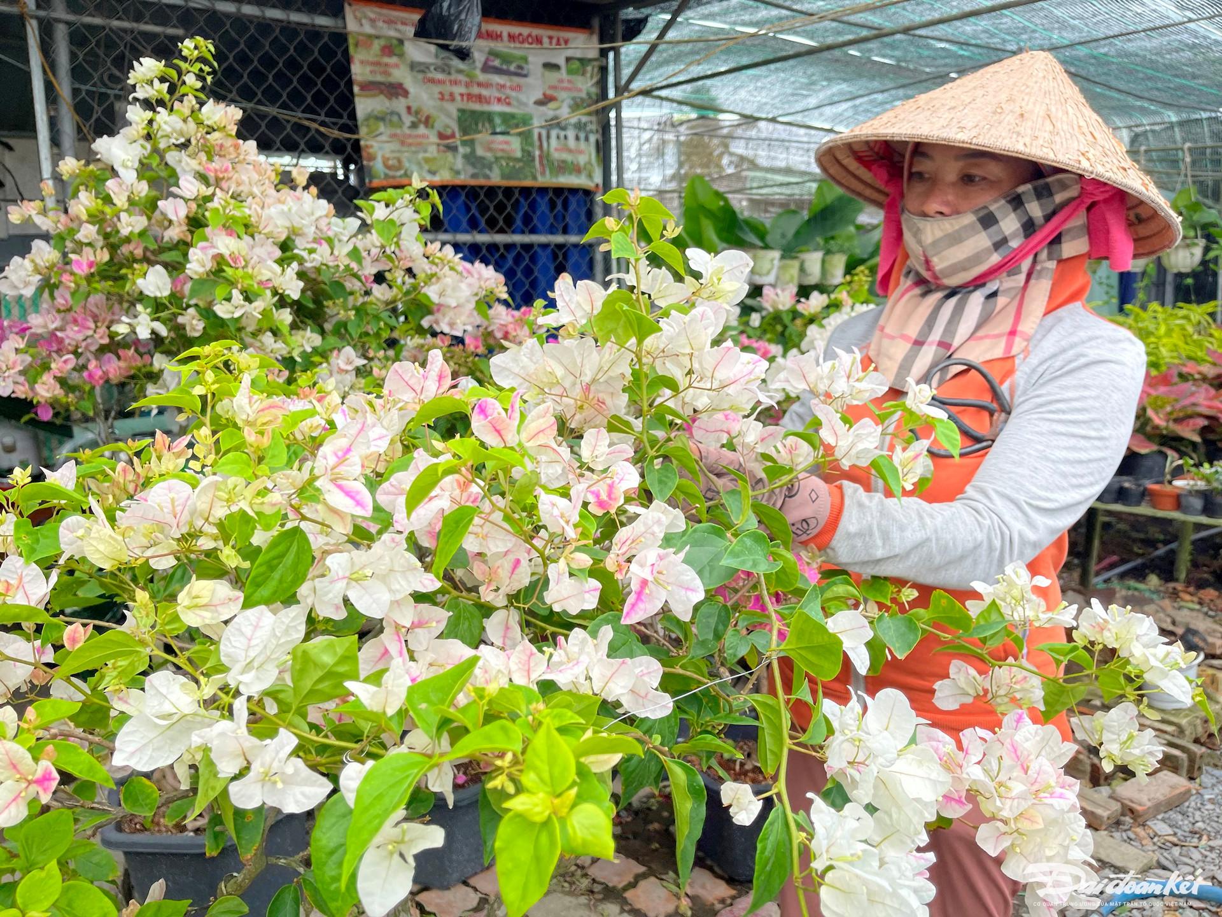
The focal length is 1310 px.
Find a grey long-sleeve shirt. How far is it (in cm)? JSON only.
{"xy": [1014, 469], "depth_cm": 133.6}
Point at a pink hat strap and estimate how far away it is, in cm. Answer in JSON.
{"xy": [1096, 229], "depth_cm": 151.9}
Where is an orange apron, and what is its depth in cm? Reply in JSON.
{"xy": [946, 490], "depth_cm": 146.3}
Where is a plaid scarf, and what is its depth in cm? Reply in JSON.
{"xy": [969, 305], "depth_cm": 150.7}
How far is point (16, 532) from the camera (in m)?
1.004
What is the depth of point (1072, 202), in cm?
149.1
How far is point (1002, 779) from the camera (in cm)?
101.6
